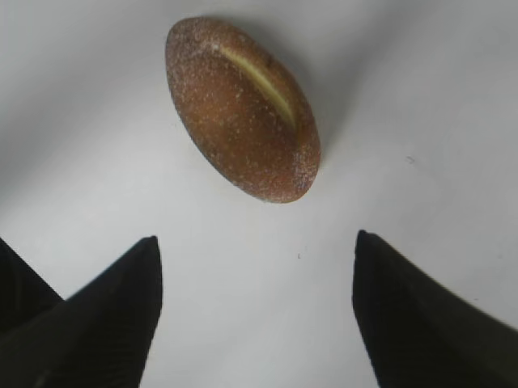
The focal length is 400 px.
**Question:** Sighting down the gripper, is the bread within 3.4cm of that line? Yes or no?
**Answer:** yes

**Question:** The bread: how far in front of the fingers, along the direction the hand points, in cm?
**Answer:** 9.1

